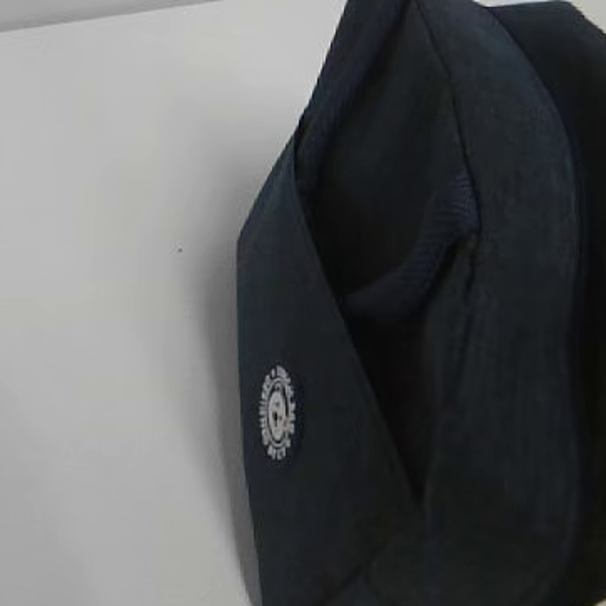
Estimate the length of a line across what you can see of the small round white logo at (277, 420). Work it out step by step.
True size ≈ 3.7 cm
Endpoints: (277, 366), (277, 459)
Size in the image = 459 - 366 = 93 px
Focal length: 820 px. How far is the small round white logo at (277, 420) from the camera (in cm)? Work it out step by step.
Distance from the camera = focal length × true size / size in the image = 820 × 3.7 / 93 = 32.6 cm
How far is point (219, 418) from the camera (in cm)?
38.7
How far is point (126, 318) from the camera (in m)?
0.412
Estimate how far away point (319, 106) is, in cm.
35.7
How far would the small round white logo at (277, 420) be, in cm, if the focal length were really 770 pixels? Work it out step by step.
Distance from the camera = focal length × true size / size in the image = 770 × 3.7 / 93 = 30.6 cm
